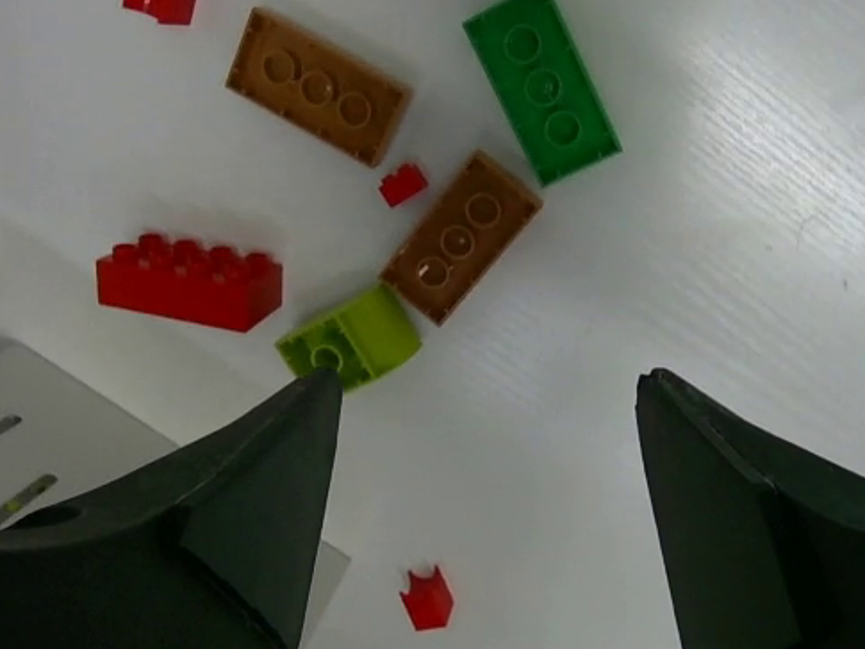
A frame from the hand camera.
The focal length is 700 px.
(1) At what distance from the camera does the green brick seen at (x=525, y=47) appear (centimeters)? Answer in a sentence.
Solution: From where the picture was taken, the green brick seen at (x=525, y=47) is about 24.2 centimeters away.
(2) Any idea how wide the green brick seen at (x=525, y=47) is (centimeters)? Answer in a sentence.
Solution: The width across the green brick seen at (x=525, y=47) works out to 3.2 centimeters.
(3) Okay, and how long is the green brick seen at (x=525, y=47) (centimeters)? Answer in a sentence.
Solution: In the real world, the longest dimension of the green brick seen at (x=525, y=47) is about 6.2 centimeters.
